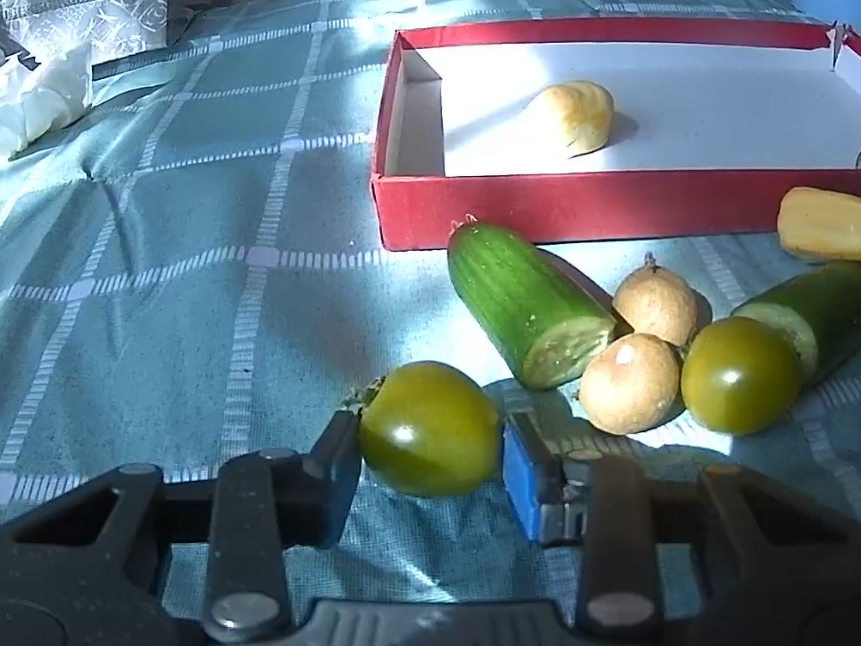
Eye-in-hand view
Estimate the distance from the camera to the small cucumber at (547, 327).
(A) 7 inches
(B) 14 inches
Answer: A
What's the z-distance of the red-rimmed box at (733, 114) from the camera?
(A) 13 inches
(B) 3 inches
(C) 1 inch
(D) 6 inches
Answer: A
distance the green tomato at (427, 429) and the red-rimmed box at (733, 114)
(A) 8 inches
(B) 11 inches
Answer: B
